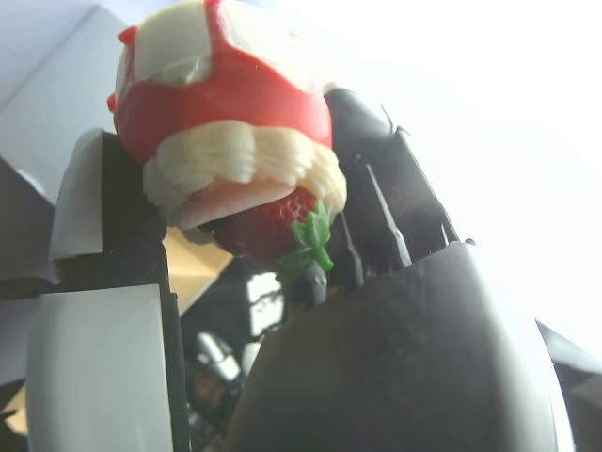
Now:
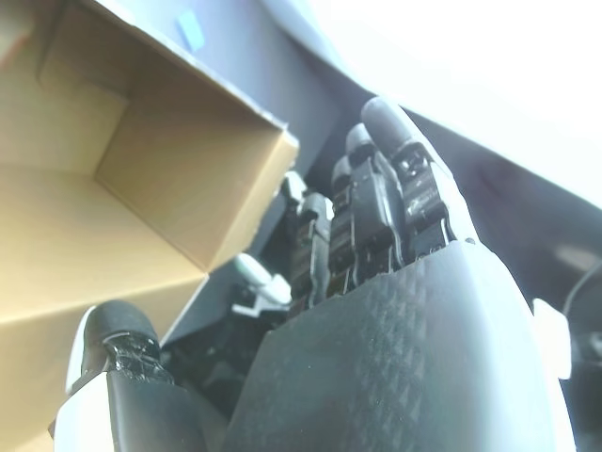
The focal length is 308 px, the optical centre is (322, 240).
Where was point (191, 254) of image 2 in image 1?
[206, 259]
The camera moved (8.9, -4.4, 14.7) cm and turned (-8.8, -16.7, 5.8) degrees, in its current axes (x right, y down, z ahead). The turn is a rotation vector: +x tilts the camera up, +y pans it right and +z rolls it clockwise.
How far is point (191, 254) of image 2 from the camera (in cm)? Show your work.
Match in image 1: (206, 259)
Lens distortion: small
With the camera's turn undone = (206, 259) rotated by (8.8, 16.7, -5.8) degrees = (301, 218)
Parallax in x = 301 - 191 = 110 px
Pixels from centre = 301 - 322 = -21 px
Depth = (focal length * move right - pixels from centre * move ahead) / parallax = (308 * 8.9 - (-21) * 14.7) / 110 = (2741.2 - (-308.7)) / 110 = 3049.9 / 110 = 27.7 cm
